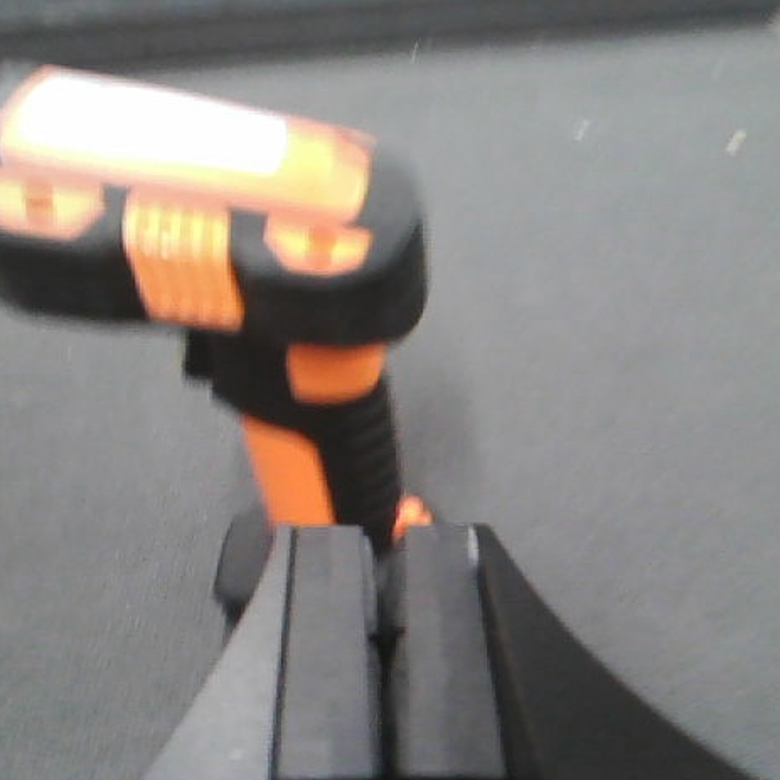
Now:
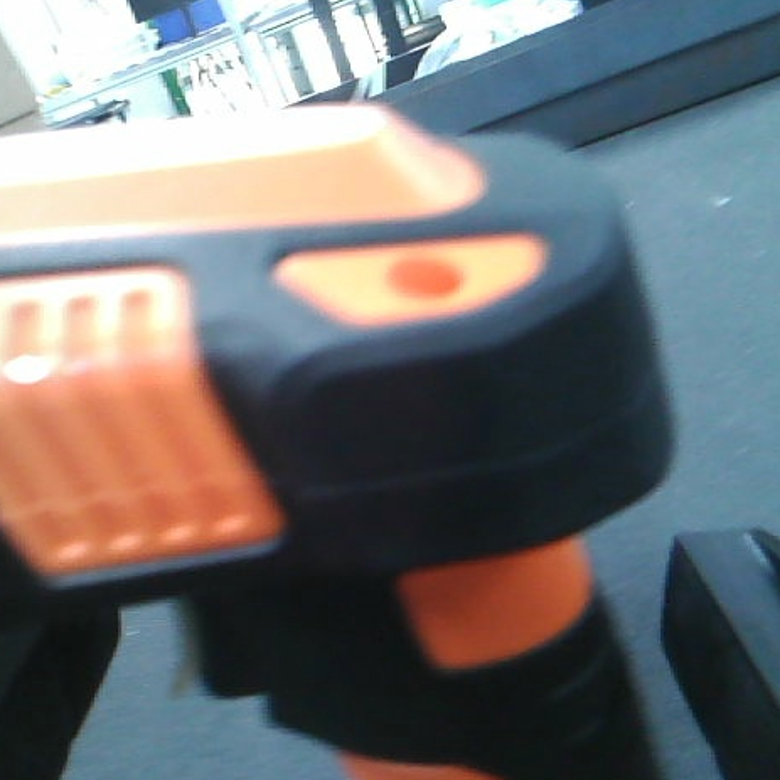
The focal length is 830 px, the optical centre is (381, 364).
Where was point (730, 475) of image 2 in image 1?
[505, 337]
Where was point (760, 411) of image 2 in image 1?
[540, 300]
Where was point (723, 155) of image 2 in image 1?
[599, 88]
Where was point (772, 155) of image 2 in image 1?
[633, 100]
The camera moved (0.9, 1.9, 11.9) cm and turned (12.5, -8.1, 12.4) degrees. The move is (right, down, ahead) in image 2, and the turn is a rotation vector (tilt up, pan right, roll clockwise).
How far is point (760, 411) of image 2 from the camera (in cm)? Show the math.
Same point in image 1: (540, 300)
Lens distortion: small
With the camera's turn undone = (540, 300) rotated by (-12.5, 8.1, -12.4) degrees = (668, 435)
Disparity in x = 668 − 760 = -92 px
Pixels from centre = 668 − 381 = 287 px
Depth = (focal length × move right − pixels from centre × move ahead) ÷ disparity = (830 × 0.9 − 287 × 11.9) ÷ (-92) = (747 − 3415.3) ÷ (-92) = -2668.3 ÷ (-92) = 29.0 cm
